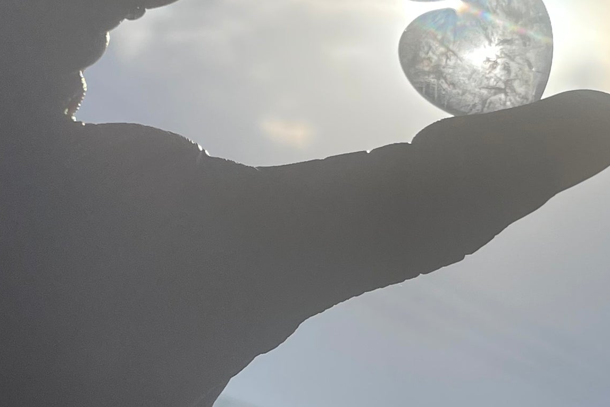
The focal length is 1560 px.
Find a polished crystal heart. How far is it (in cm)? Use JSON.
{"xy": [482, 50], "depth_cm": 21.3}
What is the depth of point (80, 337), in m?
0.176
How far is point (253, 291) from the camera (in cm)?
18.1
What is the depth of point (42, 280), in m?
0.177
